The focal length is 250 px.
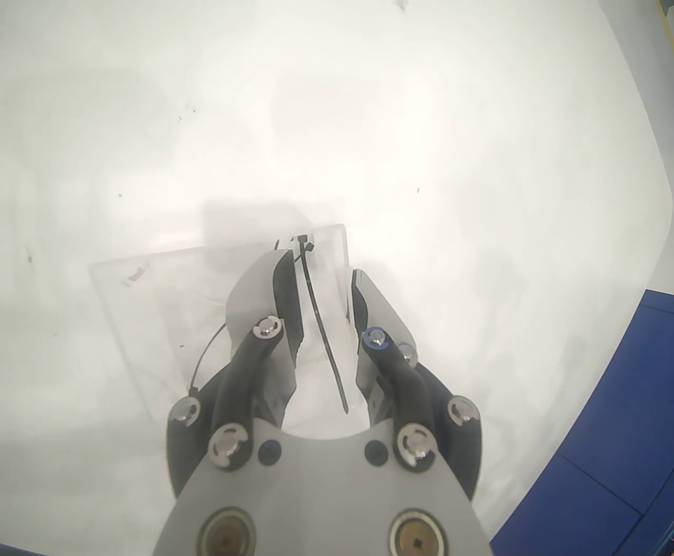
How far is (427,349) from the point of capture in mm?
195

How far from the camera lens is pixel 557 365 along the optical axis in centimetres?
26.8

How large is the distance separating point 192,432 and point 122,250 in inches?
3.86

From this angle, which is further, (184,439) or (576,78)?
(576,78)

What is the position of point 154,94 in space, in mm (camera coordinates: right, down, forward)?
(-80, -85, 109)

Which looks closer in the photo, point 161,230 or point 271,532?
point 271,532

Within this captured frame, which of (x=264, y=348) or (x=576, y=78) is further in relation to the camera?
(x=576, y=78)

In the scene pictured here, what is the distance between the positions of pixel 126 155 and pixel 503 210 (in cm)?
24.2

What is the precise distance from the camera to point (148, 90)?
108 millimetres

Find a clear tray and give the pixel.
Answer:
(159, 274)

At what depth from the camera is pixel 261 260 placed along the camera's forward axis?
0.379 ft

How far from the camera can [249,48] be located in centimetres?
11.8

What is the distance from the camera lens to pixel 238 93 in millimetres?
121

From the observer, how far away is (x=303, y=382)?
0.539 feet

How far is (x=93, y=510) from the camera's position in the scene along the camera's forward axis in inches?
5.39

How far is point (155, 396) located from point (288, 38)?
203mm

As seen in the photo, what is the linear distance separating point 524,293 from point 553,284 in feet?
0.137

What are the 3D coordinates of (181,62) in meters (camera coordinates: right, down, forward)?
(-0.068, -0.101, 0.110)
